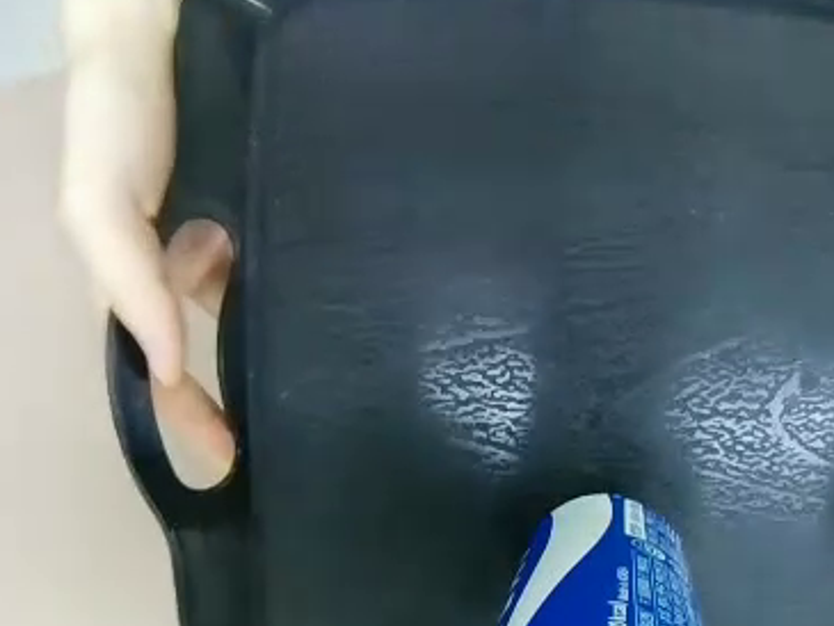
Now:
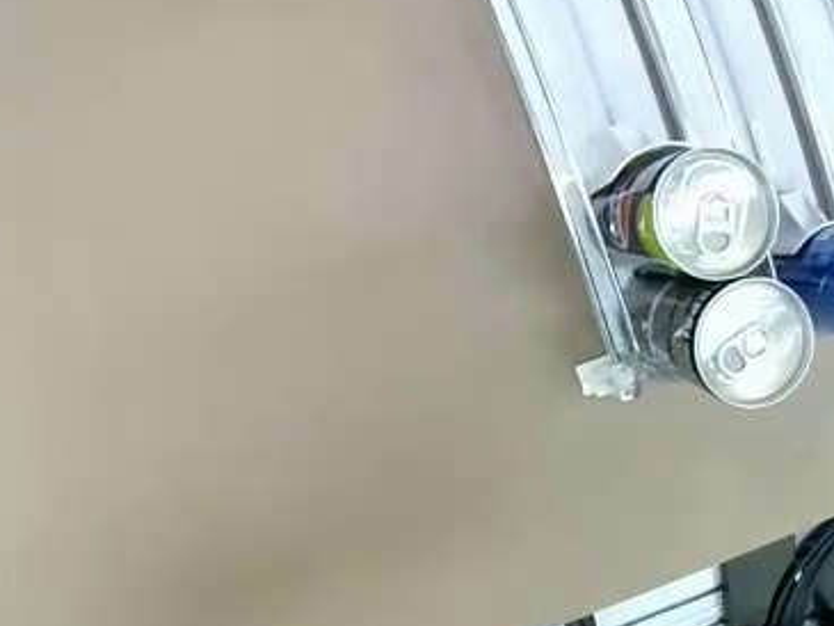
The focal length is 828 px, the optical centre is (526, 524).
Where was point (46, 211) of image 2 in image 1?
[108, 512]
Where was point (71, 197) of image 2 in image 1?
[129, 513]
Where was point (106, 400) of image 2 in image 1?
out of view
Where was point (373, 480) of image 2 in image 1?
out of view
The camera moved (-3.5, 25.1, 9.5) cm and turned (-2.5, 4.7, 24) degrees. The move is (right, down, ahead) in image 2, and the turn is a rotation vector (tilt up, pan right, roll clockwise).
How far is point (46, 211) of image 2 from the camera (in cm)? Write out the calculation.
Same point in image 1: (108, 512)
Lens distortion: too large to triangulate
Estimated depth ~ 35.9 cm
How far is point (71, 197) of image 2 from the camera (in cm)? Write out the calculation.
Same point in image 1: (129, 513)
Lens distortion: too large to triangulate
Estimated depth ~ 35.9 cm
